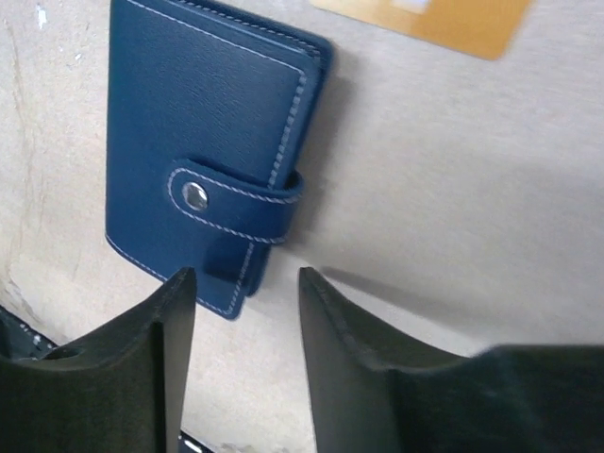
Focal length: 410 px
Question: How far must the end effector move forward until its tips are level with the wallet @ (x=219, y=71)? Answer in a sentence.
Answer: I'd say 2.7 cm.

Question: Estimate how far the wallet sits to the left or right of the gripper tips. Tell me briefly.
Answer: Approximately 0.7 cm left.

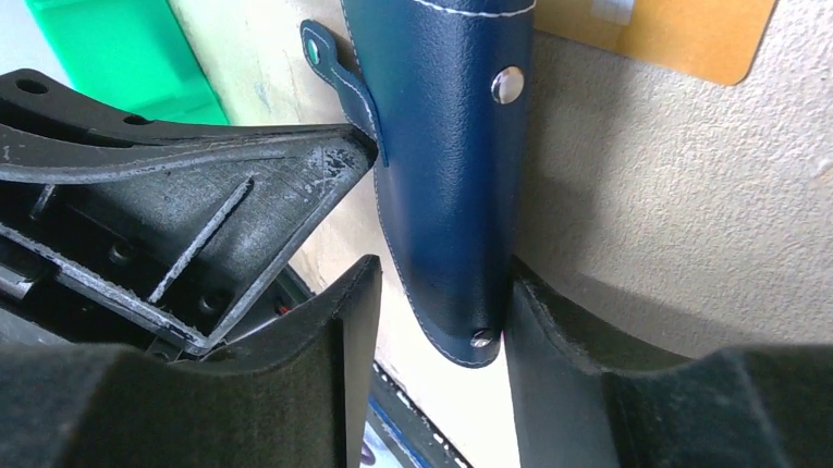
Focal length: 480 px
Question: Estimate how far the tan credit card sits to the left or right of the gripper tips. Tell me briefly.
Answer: Approximately 4.0 cm right.

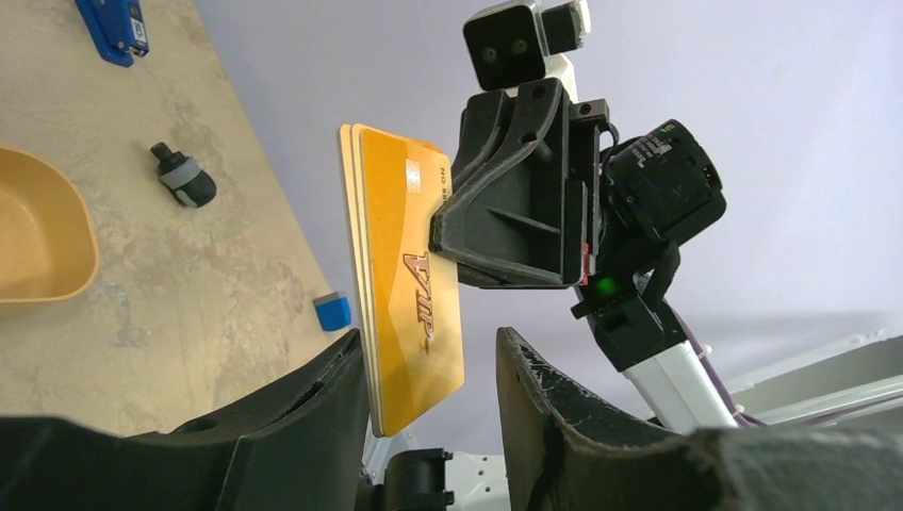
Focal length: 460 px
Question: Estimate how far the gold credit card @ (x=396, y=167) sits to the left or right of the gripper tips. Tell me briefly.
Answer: Approximately 1.1 cm left.

